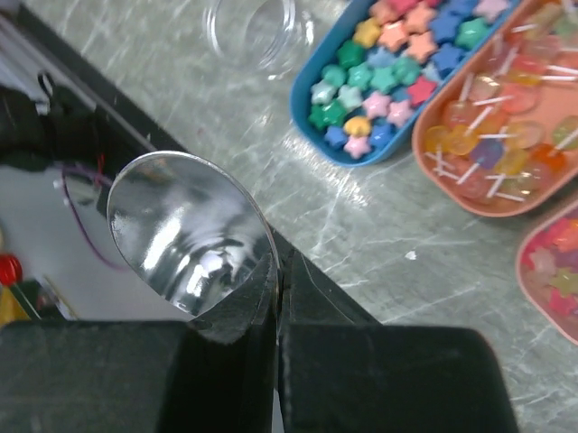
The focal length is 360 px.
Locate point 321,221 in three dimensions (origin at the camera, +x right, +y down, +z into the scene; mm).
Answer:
(25, 7, 358)

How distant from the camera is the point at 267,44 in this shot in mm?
358

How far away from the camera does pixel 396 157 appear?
1.038ft

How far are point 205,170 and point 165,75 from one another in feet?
1.15

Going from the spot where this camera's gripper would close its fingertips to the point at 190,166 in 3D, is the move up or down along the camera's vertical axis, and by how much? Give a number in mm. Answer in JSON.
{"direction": "up", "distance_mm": 36}

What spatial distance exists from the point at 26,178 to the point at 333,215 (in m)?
0.54

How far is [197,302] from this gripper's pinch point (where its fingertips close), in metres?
0.05

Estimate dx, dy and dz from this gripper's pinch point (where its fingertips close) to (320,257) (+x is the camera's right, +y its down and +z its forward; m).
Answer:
(0.030, 0.026, 0.215)

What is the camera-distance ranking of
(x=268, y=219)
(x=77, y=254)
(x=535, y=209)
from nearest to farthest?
(x=535, y=209) < (x=268, y=219) < (x=77, y=254)

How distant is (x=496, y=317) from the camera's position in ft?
0.97

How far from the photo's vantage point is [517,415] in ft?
0.09

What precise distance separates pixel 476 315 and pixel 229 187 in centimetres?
26.6

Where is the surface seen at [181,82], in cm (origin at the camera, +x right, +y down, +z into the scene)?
(-13.5, -15.5, 41.5)

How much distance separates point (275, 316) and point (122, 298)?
0.50 m

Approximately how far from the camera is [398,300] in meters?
0.33

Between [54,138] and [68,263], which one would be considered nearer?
[54,138]

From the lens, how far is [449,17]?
266 millimetres

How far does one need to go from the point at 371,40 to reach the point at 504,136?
0.432 ft

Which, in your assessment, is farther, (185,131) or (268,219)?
(185,131)

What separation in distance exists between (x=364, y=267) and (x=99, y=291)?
41.6cm

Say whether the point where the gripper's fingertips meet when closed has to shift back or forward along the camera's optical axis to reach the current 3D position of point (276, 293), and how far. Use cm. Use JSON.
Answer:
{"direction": "back", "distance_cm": 5.1}

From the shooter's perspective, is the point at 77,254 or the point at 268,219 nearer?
the point at 268,219

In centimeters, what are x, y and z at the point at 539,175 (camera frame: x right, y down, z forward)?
(17.5, -2.8, 25.3)

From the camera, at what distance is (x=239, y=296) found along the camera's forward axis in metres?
0.09

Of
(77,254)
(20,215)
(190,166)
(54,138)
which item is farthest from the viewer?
(20,215)

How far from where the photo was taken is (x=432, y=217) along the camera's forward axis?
310 mm

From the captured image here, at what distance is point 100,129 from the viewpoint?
18.89 inches
